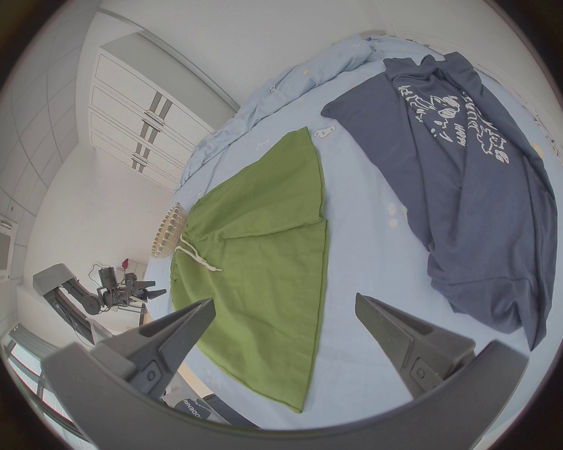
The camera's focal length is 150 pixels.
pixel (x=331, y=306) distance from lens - 16cm
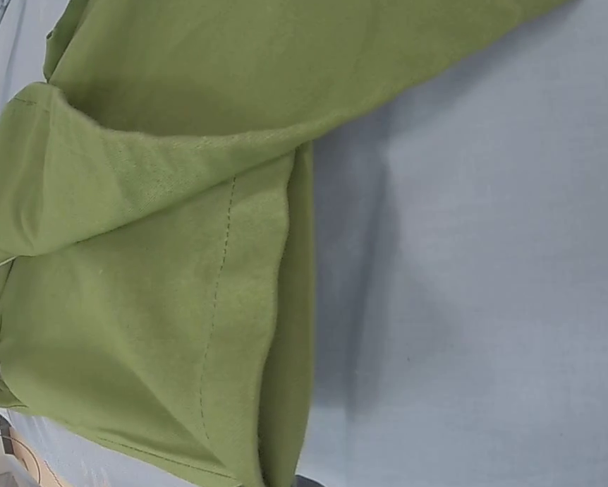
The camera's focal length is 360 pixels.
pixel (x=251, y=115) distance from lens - 12cm
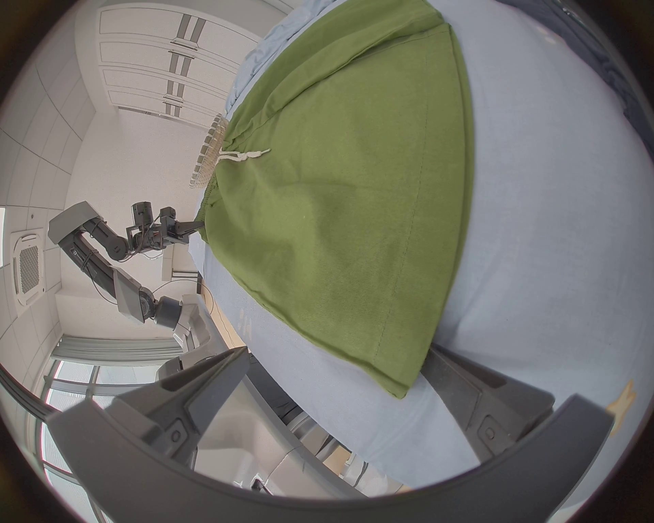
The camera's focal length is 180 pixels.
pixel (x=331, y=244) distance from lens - 10cm
